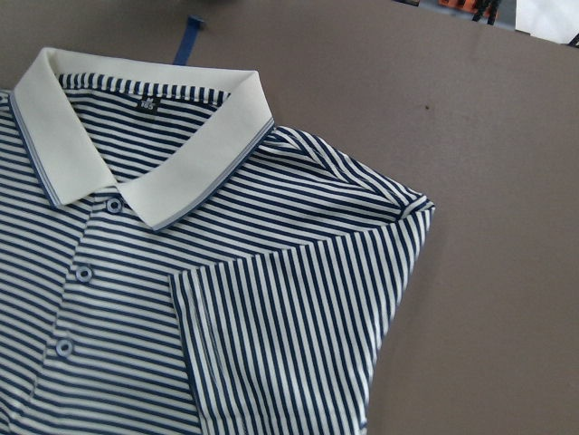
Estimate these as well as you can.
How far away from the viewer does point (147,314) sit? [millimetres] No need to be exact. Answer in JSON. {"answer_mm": 276}
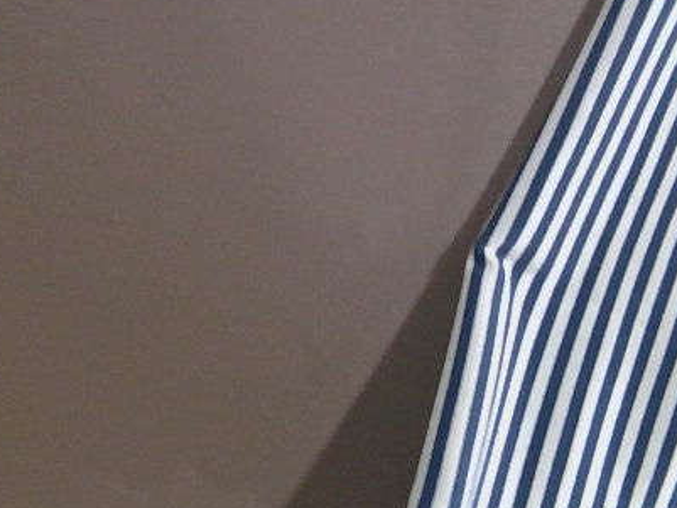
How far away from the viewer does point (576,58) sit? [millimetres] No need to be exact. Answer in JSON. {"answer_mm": 206}
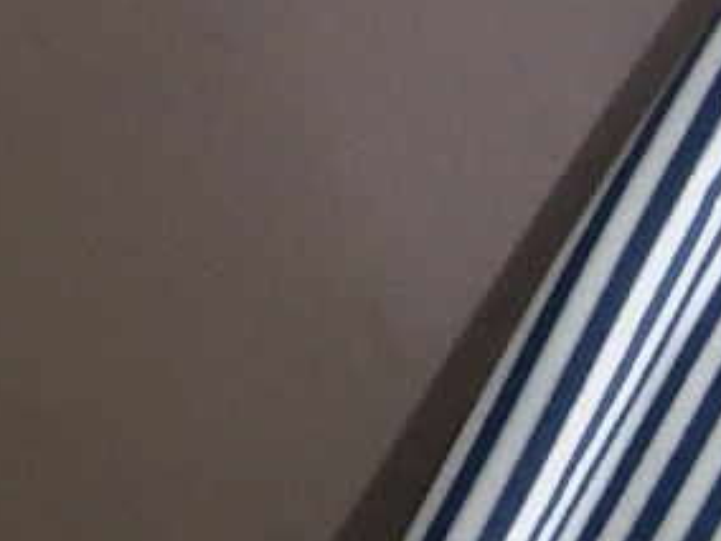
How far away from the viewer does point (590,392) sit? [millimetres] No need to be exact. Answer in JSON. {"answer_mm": 163}
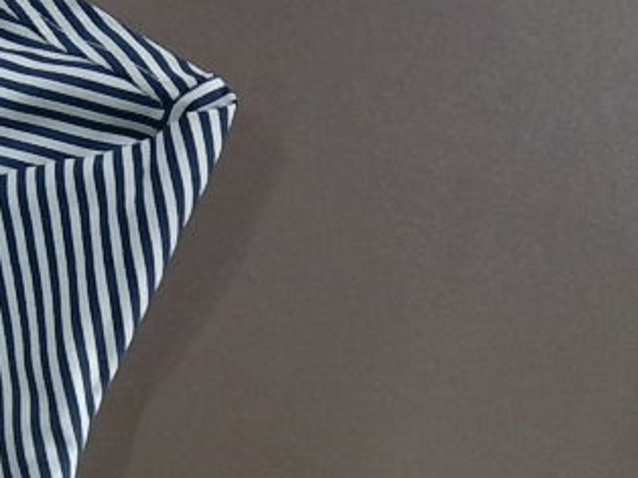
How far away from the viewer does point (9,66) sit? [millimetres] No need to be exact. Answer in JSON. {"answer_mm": 297}
